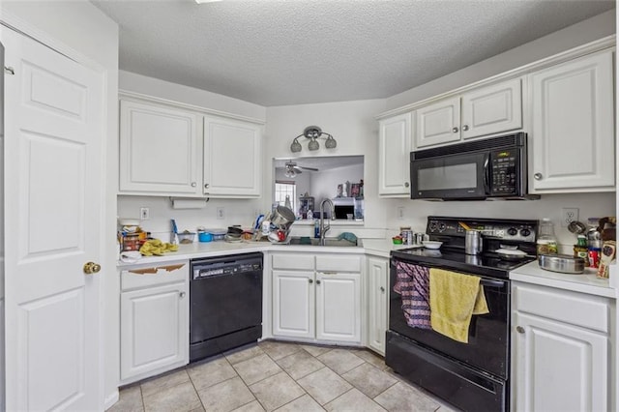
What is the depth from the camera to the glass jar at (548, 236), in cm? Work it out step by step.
Opposite edges: (544, 218), (548, 254)
Physical size across the view ≈ 23.8 cm
Size in pixels = √((548 - 544)² + (254 - 218)²) = 36 px
Focal length ≈ 270 px
Depth = focal length · physical size / size in pixels = 270 · 23.8 / 36 = 178.5 cm
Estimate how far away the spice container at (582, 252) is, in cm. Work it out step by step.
Opposite edges: (584, 234), (586, 266)
Physical size across the view ≈ 18.0 cm
Size in pixels = √((586 - 584)² + (266 - 234)²) = 32 px
Depth = focal length · physical size / size in pixels = 270 · 18.0 / 32 = 151.9 cm
